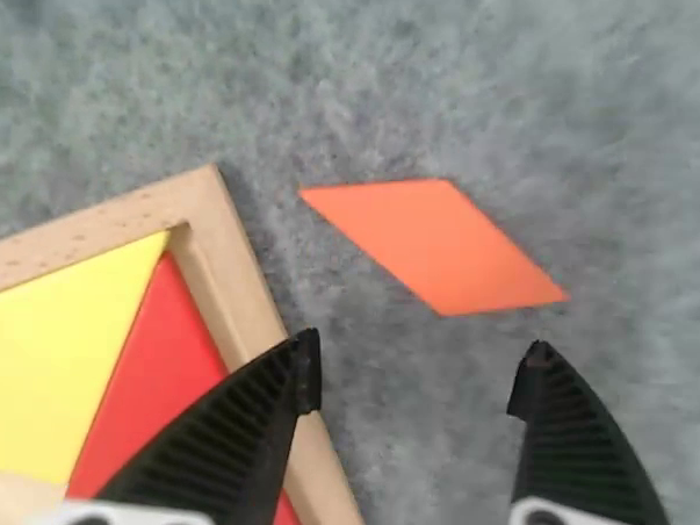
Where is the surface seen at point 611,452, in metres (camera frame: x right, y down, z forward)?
(0.044, 0.032, 0.088)

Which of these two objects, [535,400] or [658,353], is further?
[658,353]

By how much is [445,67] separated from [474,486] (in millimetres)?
121

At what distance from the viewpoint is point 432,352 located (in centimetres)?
14.5

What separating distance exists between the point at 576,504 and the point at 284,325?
0.079m

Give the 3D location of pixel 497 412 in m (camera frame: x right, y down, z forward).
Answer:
(0.044, 0.045, 0.154)

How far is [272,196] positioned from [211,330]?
1.38 inches

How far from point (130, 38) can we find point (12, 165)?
0.038 meters

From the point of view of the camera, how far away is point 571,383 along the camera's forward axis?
10.4cm

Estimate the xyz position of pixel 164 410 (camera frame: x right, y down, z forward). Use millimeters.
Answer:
(-45, 36, 127)

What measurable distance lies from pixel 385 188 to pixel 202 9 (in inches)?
2.21

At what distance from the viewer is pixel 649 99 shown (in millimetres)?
135

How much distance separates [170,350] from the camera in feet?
0.406

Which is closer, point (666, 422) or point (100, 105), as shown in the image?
point (100, 105)

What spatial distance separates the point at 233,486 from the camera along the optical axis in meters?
0.084

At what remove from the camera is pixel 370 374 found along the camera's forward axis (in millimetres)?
144

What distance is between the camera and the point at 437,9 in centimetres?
12.1

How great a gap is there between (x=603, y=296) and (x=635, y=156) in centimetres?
4.0

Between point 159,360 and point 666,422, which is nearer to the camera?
point 159,360

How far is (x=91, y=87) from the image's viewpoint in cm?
11.4

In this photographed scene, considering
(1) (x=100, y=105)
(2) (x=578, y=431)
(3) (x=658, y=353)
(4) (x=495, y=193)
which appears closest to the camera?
(2) (x=578, y=431)

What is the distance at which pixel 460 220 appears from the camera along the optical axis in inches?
5.31

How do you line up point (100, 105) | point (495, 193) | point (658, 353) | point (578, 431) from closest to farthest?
point (578, 431)
point (100, 105)
point (495, 193)
point (658, 353)
